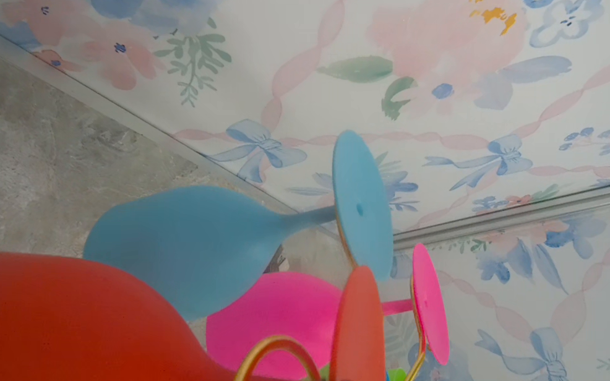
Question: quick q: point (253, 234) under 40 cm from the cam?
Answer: yes

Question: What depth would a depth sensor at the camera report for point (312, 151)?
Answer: The depth is 64.0 cm.

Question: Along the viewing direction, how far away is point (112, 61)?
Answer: I'd estimate 44.4 cm.

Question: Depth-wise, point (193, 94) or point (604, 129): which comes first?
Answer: Going with point (193, 94).

